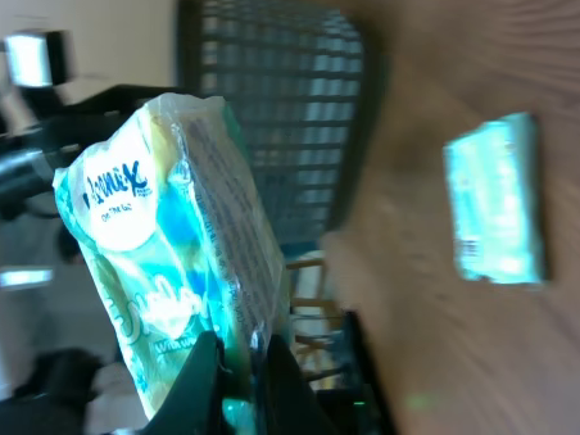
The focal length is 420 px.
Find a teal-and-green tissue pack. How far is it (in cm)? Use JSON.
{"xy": [159, 203], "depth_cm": 9.3}
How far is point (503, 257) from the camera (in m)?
0.296
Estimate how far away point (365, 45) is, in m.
0.543
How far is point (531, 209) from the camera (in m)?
0.285
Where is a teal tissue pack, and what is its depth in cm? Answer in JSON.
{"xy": [490, 157], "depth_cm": 30.5}
